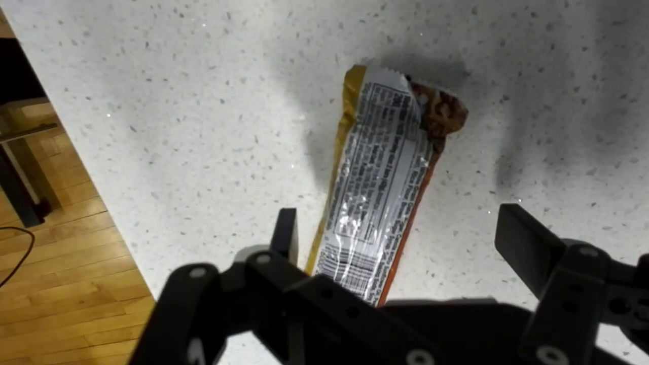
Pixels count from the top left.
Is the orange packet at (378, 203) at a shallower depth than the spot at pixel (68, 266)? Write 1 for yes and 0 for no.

1

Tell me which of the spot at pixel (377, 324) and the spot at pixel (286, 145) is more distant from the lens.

The spot at pixel (286, 145).

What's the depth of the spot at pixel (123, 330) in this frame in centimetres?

About 151.0 cm.

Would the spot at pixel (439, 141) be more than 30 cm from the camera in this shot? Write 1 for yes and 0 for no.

0

